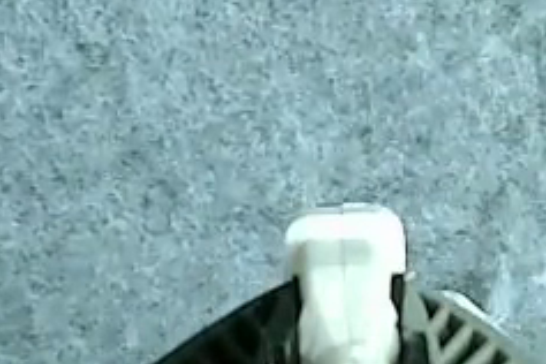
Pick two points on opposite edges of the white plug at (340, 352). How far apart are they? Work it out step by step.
True size ~ 1.2 cm
Edges: (303, 357), (399, 346)
Size in the image = sqrt((399 - 303)**2 + (357 - 346)**2) = 97 px
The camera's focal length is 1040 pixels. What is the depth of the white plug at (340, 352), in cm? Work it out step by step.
Distance from the camera = focal length * true size / size in the image = 1040 * 1.2 / 97 = 12.9 cm
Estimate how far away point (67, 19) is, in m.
0.178
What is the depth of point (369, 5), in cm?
18.2
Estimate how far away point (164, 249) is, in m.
0.200
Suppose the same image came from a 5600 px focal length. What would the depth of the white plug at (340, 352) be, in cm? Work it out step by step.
Distance from the camera = focal length * true size / size in the image = 5600 * 1.2 / 97 = 69.3 cm
